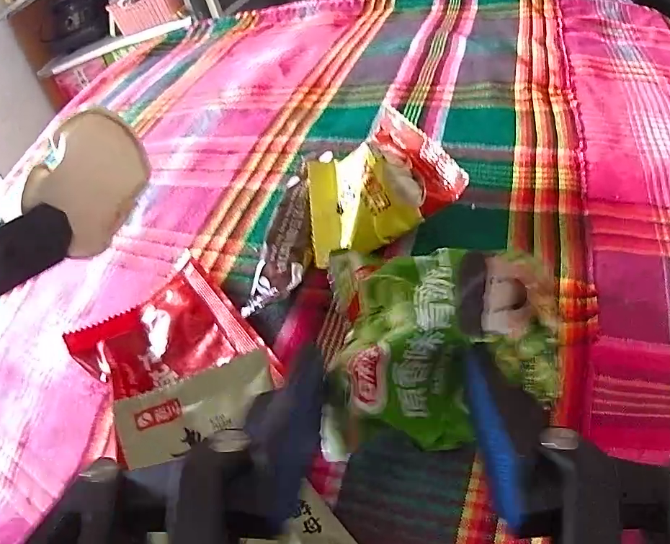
- I'd like the distance from the camera to the dark wrapper at pixel 285,252.
- ~171 mm
- depth of the red-white wrapper at pixel 429,166
- ~160 mm
- Work out how far the red wrapper at pixel 163,339 is from the camera's viewpoint.
- ~174 mm
- How far apart, point to point, are the dark wrapper at pixel 285,252 and the grey-white sachet at pixel 191,421?
- ~73 mm
- Which has more distance from the camera: the grey-white sachet at pixel 191,421 or the crumpled green snack wrapper at pixel 415,331?
- The grey-white sachet
- I need the actual distance from the point at 31,399 to the yellow wrapper at pixel 364,202, not the on-screen one.
- ~184 mm
- How far does the camera sit from the yellow wrapper at pixel 364,202?
- ~165 mm
- Distance from camera to the point at 238,515: does it exceed 30 mm?
- Yep
